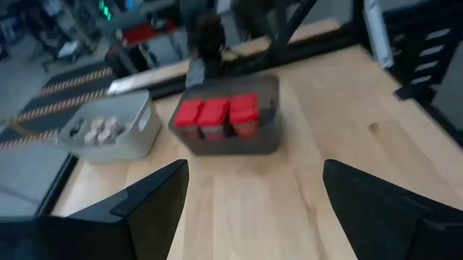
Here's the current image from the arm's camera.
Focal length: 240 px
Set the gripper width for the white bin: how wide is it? The white bin is approximately 222 millimeters in width.
